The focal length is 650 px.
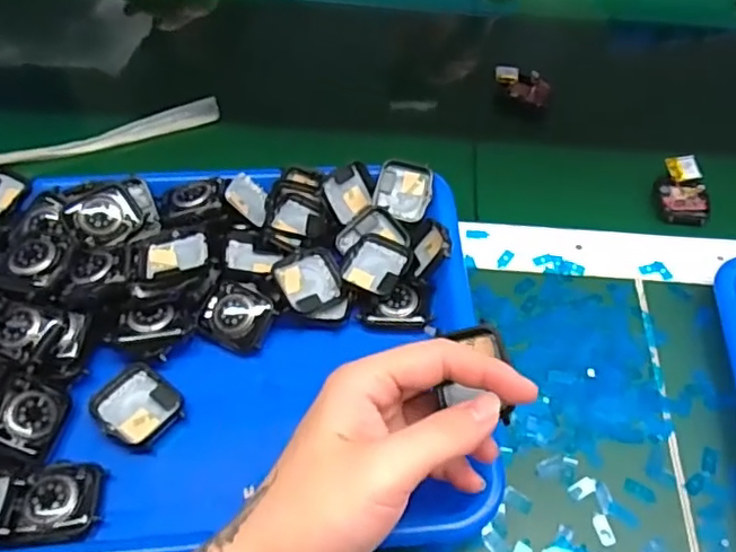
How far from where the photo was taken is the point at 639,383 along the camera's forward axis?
384 mm

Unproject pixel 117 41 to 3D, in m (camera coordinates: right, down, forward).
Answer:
(-0.343, -0.324, 0.906)

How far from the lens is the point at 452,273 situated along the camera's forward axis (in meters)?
0.40

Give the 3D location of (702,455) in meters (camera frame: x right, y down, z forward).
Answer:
(0.185, 0.099, 0.357)

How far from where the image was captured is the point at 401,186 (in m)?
0.45

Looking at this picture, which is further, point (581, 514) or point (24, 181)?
point (24, 181)

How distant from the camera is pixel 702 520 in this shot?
0.34m

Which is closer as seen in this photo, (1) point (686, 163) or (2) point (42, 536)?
(2) point (42, 536)

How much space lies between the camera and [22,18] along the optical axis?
0.88 metres

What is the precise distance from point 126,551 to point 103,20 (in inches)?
29.95

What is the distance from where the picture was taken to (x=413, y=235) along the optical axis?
433 mm

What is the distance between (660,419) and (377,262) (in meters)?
0.19

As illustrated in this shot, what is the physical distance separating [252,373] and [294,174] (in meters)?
0.13

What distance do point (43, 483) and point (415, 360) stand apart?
0.20m

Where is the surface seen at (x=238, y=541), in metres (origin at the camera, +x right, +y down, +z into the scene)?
(-0.047, 0.097, 0.251)

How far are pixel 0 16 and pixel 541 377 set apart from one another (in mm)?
866

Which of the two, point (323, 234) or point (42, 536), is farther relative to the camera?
point (323, 234)

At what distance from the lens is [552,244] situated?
0.45 metres

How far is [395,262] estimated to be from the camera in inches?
16.47

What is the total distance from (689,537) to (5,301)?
39.2 centimetres

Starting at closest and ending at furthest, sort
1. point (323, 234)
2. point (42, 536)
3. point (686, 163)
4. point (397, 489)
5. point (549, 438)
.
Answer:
point (397, 489) → point (42, 536) → point (549, 438) → point (323, 234) → point (686, 163)

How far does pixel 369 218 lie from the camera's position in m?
0.43

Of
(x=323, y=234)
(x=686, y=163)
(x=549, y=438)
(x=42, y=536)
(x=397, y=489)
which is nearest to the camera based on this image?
(x=397, y=489)
